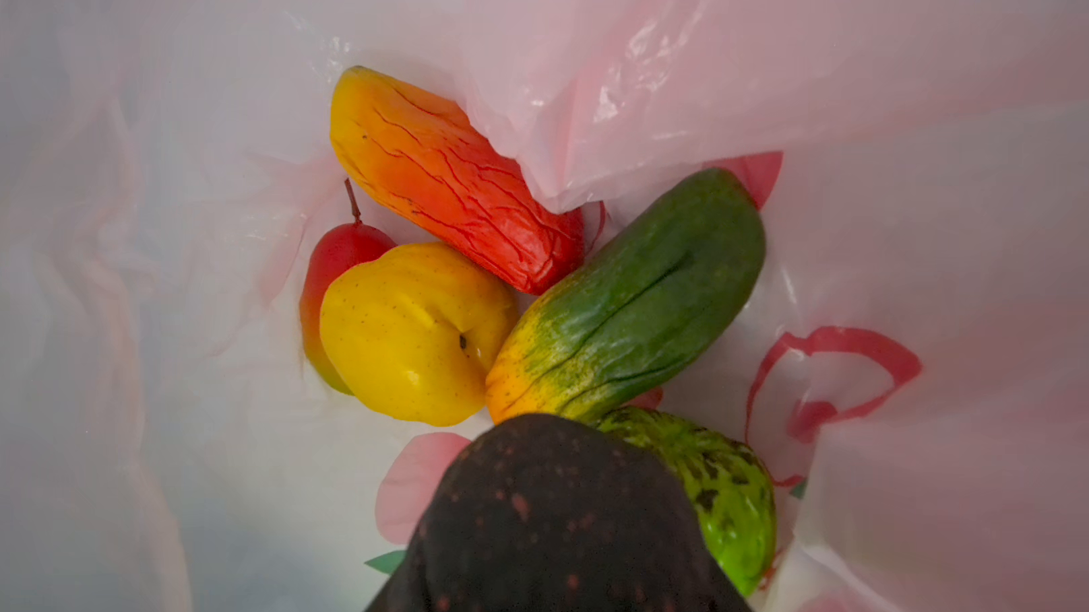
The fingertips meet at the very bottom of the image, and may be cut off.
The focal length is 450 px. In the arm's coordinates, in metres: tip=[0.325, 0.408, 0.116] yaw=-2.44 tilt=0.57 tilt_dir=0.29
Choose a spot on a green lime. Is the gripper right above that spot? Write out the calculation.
Green lime: pixel (722, 501)
Where the gripper would land: (663, 431)
Gap right in the image: about 0.022 m
Gap up in the image: about -0.014 m
Image right, in the arm's axes = (cos(yaw), sin(yaw)) = (cos(-2.44), sin(-2.44)) = (-0.764, -0.645)
Image up, in the arm's axes = (-sin(yaw), cos(yaw)) = (0.645, -0.764)
Move = gap right * image right + gap up * image up = 0.022 * (-0.764, -0.645) + (-0.014) * (0.645, -0.764) = (-0.026, -0.003) m
Target = tip + move = (0.325, 0.408) + (-0.026, -0.003) = (0.299, 0.405) m
Distance to move = sqrt((-0.026)^2 + (-0.003)^2) = 0.026 m
Lined up (within 0.02 m)? 0.026 >= 0.02, so no
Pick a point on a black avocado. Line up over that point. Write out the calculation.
Black avocado: pixel (554, 556)
Where the gripper would land: (663, 431)
Gap right in the image: about 0.011 m, ignoring height (the point only appears left of the landing spot because of the viewpoint)
Gap up in the image: about 0.024 m, ignoring height (the point only appears below the landing spot because of the viewpoint)
Image right, in the arm's axes = (cos(yaw), sin(yaw)) = (cos(-2.44), sin(-2.44)) = (-0.764, -0.645)
Image up, in the arm's axes = (-sin(yaw), cos(yaw)) = (0.645, -0.764)
Move = gap right * image right + gap up * image up = 0.011 * (-0.764, -0.645) + 0.024 * (0.645, -0.764) = (0.007, -0.025) m
Target = tip + move = (0.325, 0.408) + (0.007, -0.025) = (0.332, 0.383) m
Distance to move = sqrt(0.007^2 + (-0.025)^2) = 0.026 m
Lined up already (within 0.02 m)? 0.026 >= 0.02, so no
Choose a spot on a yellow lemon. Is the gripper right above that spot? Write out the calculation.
Yellow lemon: pixel (406, 333)
Where the gripper would land: (663, 431)
Gap right in the image: about -0.087 m
Gap up in the image: about 0.026 m
Image right, in the arm's axes = (cos(yaw), sin(yaw)) = (cos(-2.44), sin(-2.44)) = (-0.764, -0.645)
Image up, in the arm's axes = (-sin(yaw), cos(yaw)) = (0.645, -0.764)
Move = gap right * image right + gap up * image up = -0.087 * (-0.764, -0.645) + 0.026 * (0.645, -0.764) = (0.083, 0.036) m
Target = tip + move = (0.325, 0.408) + (0.083, 0.036) = (0.408, 0.444) m
Distance to move = sqrt(0.083^2 + 0.036^2) = 0.090 m
Lined up (within 0.02 m)? 0.090 >= 0.02, so no
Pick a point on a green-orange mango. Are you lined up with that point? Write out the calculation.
Green-orange mango: pixel (631, 304)
Where the gripper would land: (663, 431)
Gap right in the image: about -0.008 m
Gap up in the image: about 0.042 m
Image right, in the arm's axes = (cos(yaw), sin(yaw)) = (cos(-2.44), sin(-2.44)) = (-0.764, -0.645)
Image up, in the arm's axes = (-sin(yaw), cos(yaw)) = (0.645, -0.764)
Move = gap right * image right + gap up * image up = -0.008 * (-0.764, -0.645) + 0.042 * (0.645, -0.764) = (0.033, -0.027) m
Target = tip + move = (0.325, 0.408) + (0.033, -0.027) = (0.358, 0.381) m
Distance to move = sqrt(0.033^2 + (-0.027)^2) = 0.043 m
Lined up (within 0.02 m)? 0.043 >= 0.02, so no
